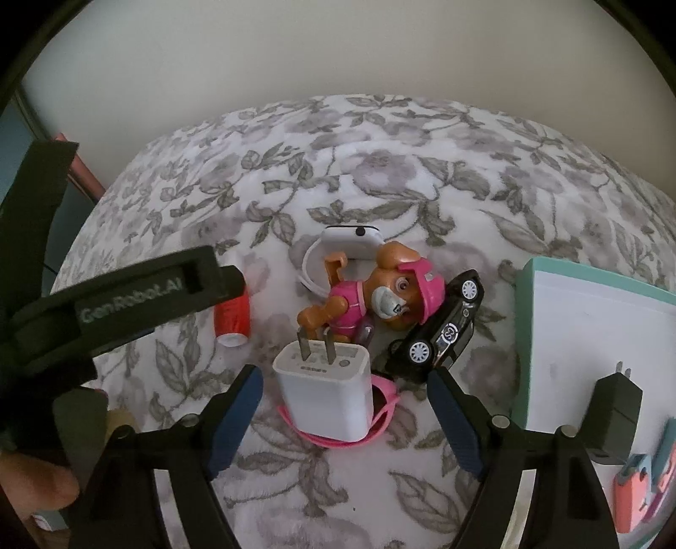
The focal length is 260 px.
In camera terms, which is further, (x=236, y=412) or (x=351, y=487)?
(x=351, y=487)

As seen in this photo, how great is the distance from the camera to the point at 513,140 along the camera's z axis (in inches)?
8.14

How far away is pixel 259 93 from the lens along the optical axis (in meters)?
0.353

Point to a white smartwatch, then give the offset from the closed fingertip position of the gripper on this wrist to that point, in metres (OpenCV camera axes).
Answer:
[351, 241], offset (0.004, -0.070, 0.026)

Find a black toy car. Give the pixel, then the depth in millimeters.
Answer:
(446, 327), 118 millimeters

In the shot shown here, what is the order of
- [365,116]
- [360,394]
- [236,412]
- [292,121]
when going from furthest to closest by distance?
[292,121]
[365,116]
[360,394]
[236,412]

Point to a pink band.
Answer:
(380, 416)

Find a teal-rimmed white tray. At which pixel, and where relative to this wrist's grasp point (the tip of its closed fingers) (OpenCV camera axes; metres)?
(526, 304), offset (0.103, -0.032, -0.009)

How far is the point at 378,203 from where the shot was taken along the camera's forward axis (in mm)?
194

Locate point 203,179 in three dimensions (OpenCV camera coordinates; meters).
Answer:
(-0.181, -0.154, 0.277)

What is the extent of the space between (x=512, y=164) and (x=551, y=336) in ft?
0.564

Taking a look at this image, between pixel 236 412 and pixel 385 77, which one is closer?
pixel 236 412

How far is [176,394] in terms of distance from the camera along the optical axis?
16.0 centimetres

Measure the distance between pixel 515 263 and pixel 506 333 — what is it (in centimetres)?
5.3

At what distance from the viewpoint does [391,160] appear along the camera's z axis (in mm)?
206

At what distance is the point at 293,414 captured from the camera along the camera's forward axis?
0.115 metres

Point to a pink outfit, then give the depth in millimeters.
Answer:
(350, 296), 130 millimeters

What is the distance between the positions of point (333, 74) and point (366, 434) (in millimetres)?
461

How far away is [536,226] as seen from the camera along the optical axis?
0.161 meters

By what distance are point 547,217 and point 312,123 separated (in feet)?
0.938

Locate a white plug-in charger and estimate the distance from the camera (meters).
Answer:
(328, 391), 0.101 meters

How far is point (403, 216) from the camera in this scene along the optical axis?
7.28 inches

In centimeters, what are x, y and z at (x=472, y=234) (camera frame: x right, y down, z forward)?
(9.4, -4.5, 16.7)
